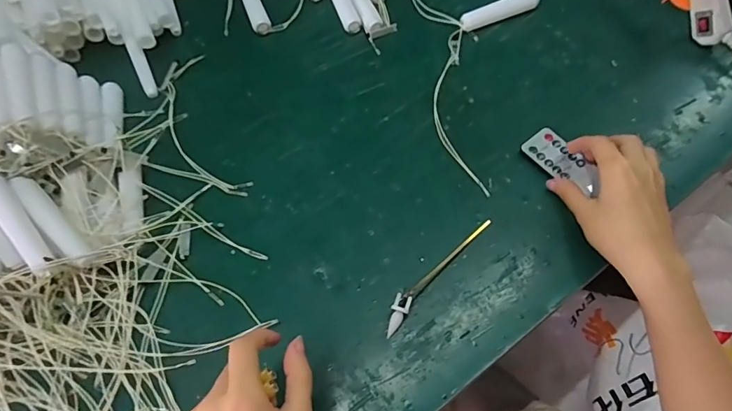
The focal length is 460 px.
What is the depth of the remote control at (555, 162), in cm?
43.3
